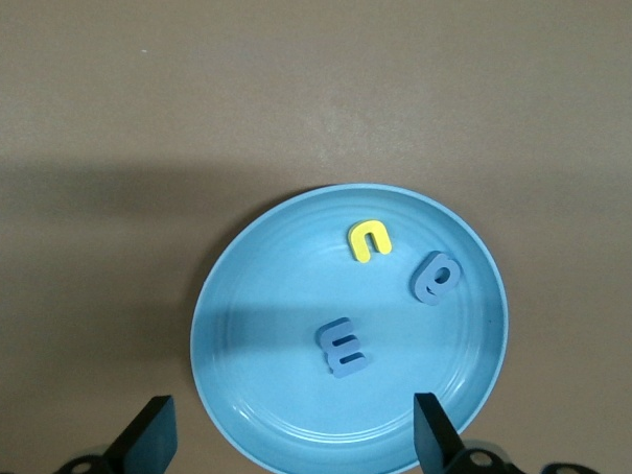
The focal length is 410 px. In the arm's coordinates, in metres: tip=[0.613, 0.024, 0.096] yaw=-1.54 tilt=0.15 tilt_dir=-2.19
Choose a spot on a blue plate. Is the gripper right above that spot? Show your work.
Blue plate: pixel (288, 277)
Spot straight below the gripper: (285, 316)
Offset right in the image ≈ 0.003 m
Offset up in the image ≈ 0.026 m
Image right, in the arm's axes = (cos(yaw), sin(yaw)) = (cos(-1.54), sin(-1.54)) = (0.031, -1.000)
Image up, in the arm's axes = (-sin(yaw), cos(yaw)) = (1.000, 0.031)
Move = offset right × image right + offset up × image up = 0.003 × (0.031, -1.000) + 0.026 × (1.000, 0.031) = (0.026, -0.002) m
New position = tip + move = (0.613, 0.024) + (0.026, -0.002) = (0.639, 0.022) m
Distance to move = √(0.026² + (-0.002)²) = 0.026 m
Lined up (within 0.02 m)? 0.026 ≥ 0.02, so no
